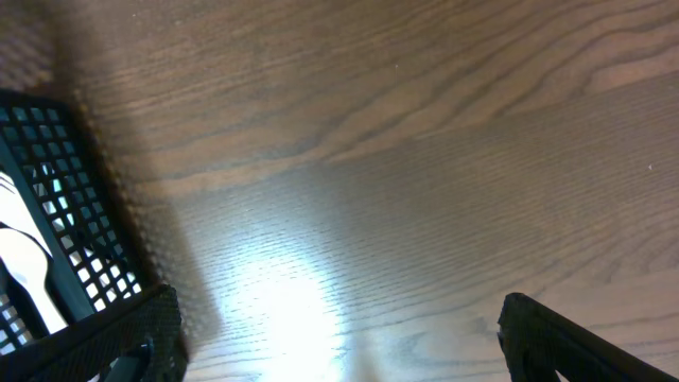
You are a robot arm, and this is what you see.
Question: How far is it, along the gripper's heading, from the fingertips to the black basket seen at <96, 275>? I need it in inches.
Answer: 4.9 inches.

Question: camera to the white spoon seen at <22, 255> distance pls
I need it in inches.
Answer: 11.3 inches.

Question: The black basket seen at <96, 275> is on the left or the right of the end effector?
Answer: Left.

Question: Is the white spoon seen at <22, 255> located at the right of the gripper, in this picture?
Answer: No.

